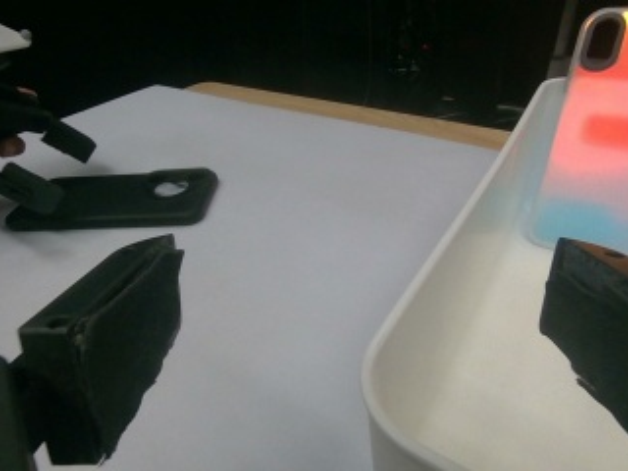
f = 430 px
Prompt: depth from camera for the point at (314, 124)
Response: 48.9 centimeters

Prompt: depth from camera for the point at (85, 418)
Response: 6.4 centimeters

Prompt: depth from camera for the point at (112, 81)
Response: 125.8 centimeters

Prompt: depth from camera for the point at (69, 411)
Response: 6.4 centimeters

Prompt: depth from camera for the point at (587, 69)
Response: 25.0 centimeters

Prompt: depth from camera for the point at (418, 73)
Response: 188.0 centimeters

